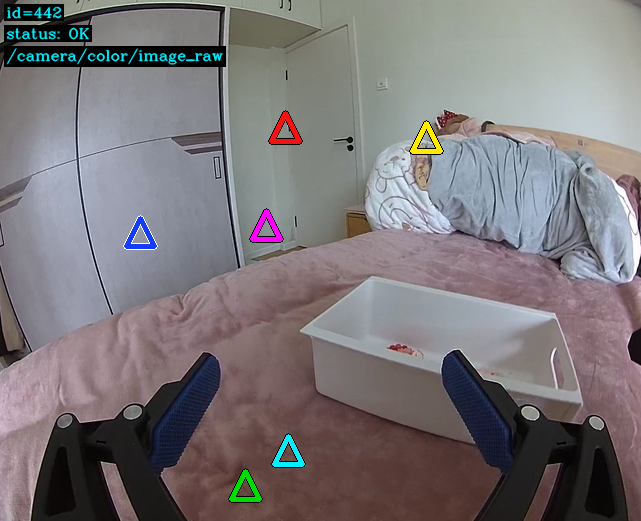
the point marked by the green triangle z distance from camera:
0.194 m
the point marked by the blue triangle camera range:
1.328 m
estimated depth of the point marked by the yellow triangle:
1.550 m
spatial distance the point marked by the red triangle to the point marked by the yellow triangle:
1.439 m
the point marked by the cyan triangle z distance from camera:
0.237 m
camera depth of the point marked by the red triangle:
2.454 m
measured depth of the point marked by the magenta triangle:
2.637 m
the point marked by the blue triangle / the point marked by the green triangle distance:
1.523 m
